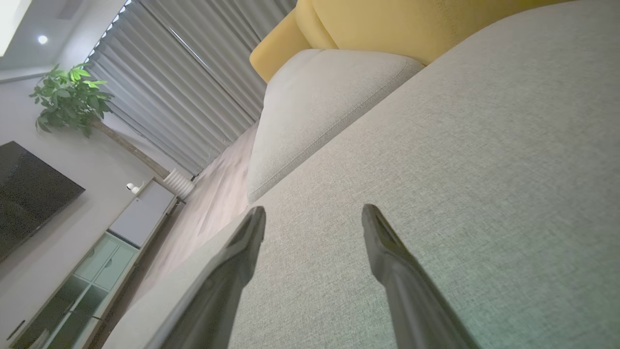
> Which one is closer up, the spot at pixel (x=123, y=211) or the spot at pixel (x=423, y=77)?
The spot at pixel (x=423, y=77).
> If you stretched a string from the spot at pixel (x=291, y=39) straight to the spot at pixel (x=423, y=77), how long would it be?
244 cm.
> How far does the camera sit from the spot at pixel (x=291, y=39)?
234 cm.
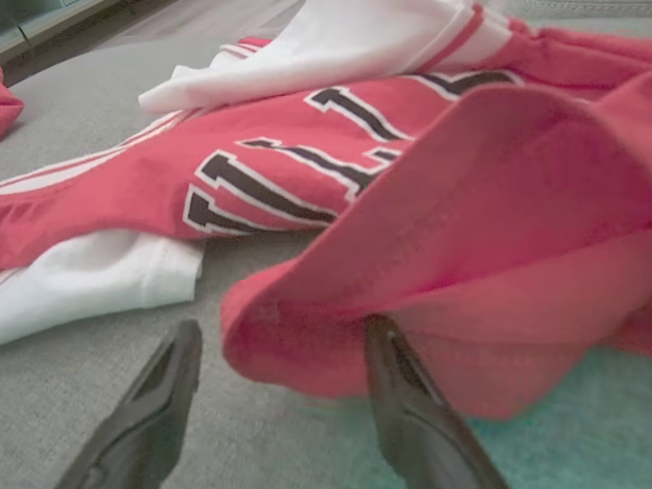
> Which one is closer up, the spot at pixel (x=477, y=45) or the spot at pixel (x=71, y=440)?
The spot at pixel (x=71, y=440).
> If you stretched a string from the spot at pixel (x=75, y=327) straight to the spot at pixel (x=71, y=440), how long would it be?
5 cm.
> How far does the camera sit from the spot at pixel (x=90, y=248)?
16 cm.
